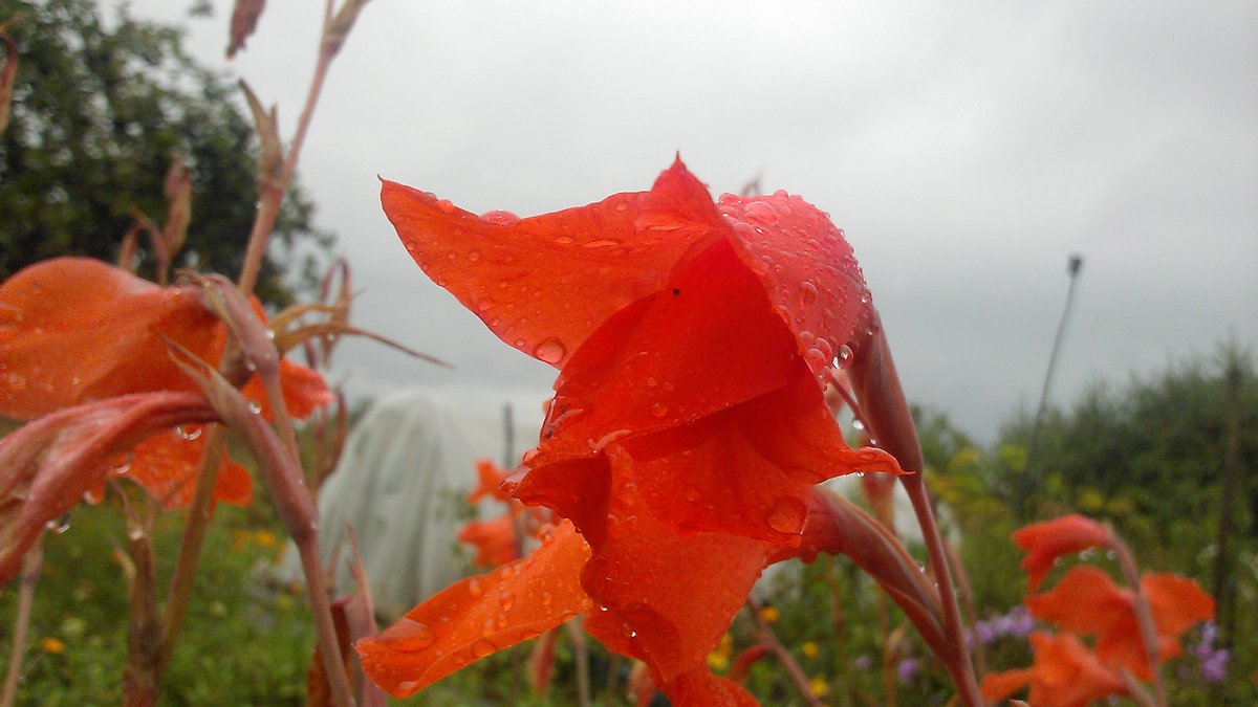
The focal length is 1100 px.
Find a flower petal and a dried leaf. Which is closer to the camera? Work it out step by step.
Flower petal: pixel (555, 258), depth ≈ 16.5 cm
Dried leaf: pixel (265, 141), depth ≈ 27.4 cm
Depths: 16.5 < 27.4
Closer: flower petal
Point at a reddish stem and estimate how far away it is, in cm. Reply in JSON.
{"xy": [910, 458], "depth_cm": 19.1}
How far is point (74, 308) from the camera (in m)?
0.246
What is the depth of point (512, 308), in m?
0.168
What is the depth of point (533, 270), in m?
0.166
